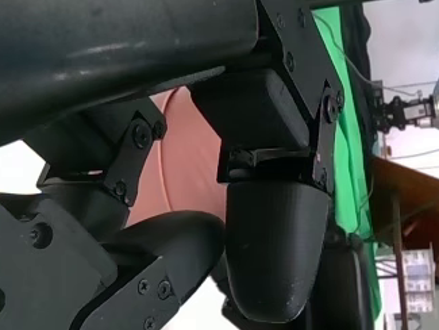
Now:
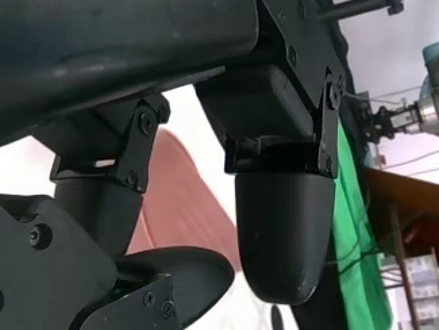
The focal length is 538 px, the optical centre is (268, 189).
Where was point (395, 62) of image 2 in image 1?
[415, 53]
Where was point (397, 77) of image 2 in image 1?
[415, 69]
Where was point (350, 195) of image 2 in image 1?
[355, 180]
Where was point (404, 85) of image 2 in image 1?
[421, 78]
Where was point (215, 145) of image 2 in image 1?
hidden
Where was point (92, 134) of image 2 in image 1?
moved
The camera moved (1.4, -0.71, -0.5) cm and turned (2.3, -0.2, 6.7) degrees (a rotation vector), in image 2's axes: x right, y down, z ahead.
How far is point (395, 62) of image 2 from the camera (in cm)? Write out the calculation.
Same point in image 1: (415, 53)
Lens distortion: small
Without the rotation = (415, 53) rotated by (-2.3, 0.2, -6.7) degrees = (400, 59)
Shift in x = 400 − 395 = 5 px, too small to triangulate
Depth by eye ≈ 210.8 cm
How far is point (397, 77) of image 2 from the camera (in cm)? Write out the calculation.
Same point in image 1: (415, 69)
Lens distortion: small
Without the rotation = (415, 69) rotated by (-2.3, 0.2, -6.7) degrees = (402, 75)
Shift in x = 402 − 397 = 5 px, too small to triangulate
Depth by eye ≈ 214.0 cm
